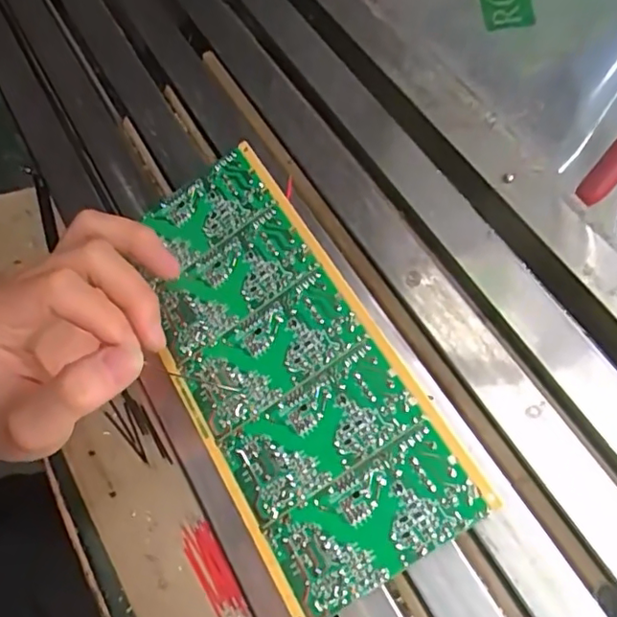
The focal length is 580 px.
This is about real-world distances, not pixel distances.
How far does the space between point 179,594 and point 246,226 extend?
187 millimetres

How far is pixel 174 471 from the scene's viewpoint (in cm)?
31.8

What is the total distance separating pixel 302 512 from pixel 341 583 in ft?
0.105

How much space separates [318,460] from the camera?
248 millimetres

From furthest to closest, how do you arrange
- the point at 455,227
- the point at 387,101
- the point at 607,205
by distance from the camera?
1. the point at 387,101
2. the point at 455,227
3. the point at 607,205

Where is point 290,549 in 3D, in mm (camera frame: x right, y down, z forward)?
(-8, 101, 240)

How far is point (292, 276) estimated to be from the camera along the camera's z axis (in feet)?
0.922

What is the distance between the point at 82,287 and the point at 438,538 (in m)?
0.174

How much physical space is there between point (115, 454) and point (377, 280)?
17.1 centimetres

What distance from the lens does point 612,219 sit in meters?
0.181

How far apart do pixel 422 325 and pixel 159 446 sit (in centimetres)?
16.0

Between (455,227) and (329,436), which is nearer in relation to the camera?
(329,436)

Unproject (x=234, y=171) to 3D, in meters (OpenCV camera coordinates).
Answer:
(-0.039, -0.071, 0.309)

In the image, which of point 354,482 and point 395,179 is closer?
point 354,482

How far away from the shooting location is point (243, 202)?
302mm

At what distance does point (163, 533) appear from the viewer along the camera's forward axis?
0.299m

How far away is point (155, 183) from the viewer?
1.240 ft

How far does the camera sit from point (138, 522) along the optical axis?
0.300 meters

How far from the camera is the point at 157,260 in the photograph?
26.0cm

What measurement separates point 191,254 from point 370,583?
0.583ft

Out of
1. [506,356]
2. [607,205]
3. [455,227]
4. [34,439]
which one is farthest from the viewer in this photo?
[455,227]

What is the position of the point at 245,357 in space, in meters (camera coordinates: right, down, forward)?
(-0.030, 0.024, 0.274)

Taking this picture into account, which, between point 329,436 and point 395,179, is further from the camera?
point 395,179
